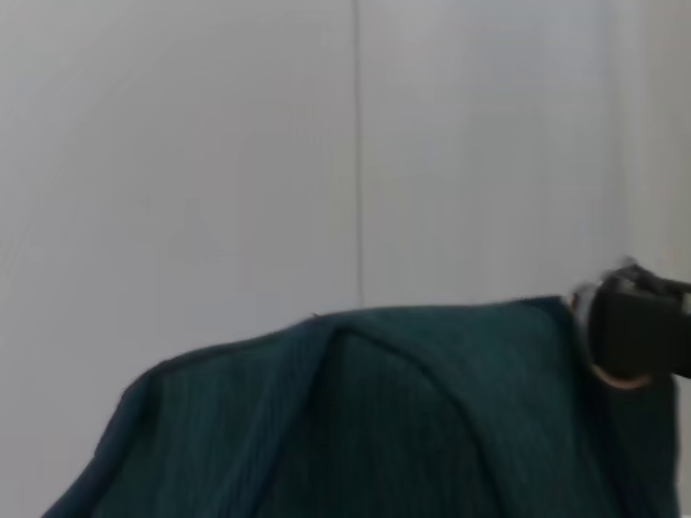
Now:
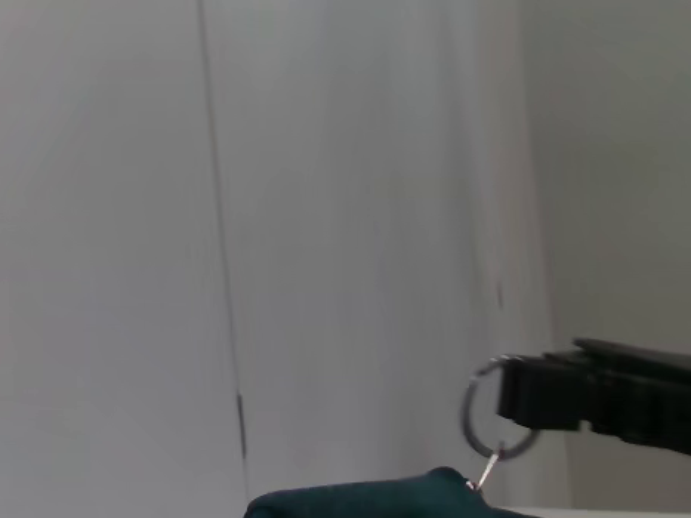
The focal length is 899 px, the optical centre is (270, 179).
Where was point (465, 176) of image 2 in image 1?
[621, 183]
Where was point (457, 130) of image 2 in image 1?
[617, 136]
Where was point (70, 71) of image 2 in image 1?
[235, 19]
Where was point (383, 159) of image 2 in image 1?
[532, 149]
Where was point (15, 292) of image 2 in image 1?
[171, 200]
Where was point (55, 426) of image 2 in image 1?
[194, 323]
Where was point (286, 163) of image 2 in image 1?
[429, 135]
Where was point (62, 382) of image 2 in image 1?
[204, 287]
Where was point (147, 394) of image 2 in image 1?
[276, 316]
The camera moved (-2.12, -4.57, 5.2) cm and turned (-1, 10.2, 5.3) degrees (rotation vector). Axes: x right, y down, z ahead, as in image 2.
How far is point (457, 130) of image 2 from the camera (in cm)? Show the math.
In image 1: (617, 136)
Lens distortion: small
Without the rotation = (617, 136) rotated by (1, -10.2, -5.3) degrees = (438, 100)
Disparity in y = 100 − 130 = -30 px
Pixels from centre = 100 − 179 = -79 px
Depth = (focal length × move down − pixels from centre × move ahead) ÷ disparity = (899 × (-4.57) − (-79) × 5.2) ÷ (-30) = (-4108.43 − (-410.8)) ÷ (-30) = -3697.63 ÷ (-30) = 123.3 cm
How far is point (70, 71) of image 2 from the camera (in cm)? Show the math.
In image 1: (235, 19)
Lens distortion: small
Without the rotation = (235, 19) rotated by (1, -10.2, -5.3) degrees = (56, 10)
Disparity in y = 10 − 71 = -61 px
Pixels from centre = 10 − 179 = -169 px
Depth = (focal length × move down − pixels from centre × move ahead) ÷ disparity = (899 × (-4.57) − (-169) × 5.2) ÷ (-61) = (-4108.43 − (-878.8)) ÷ (-61) = -3229.63 ÷ (-61) = 52.9 cm
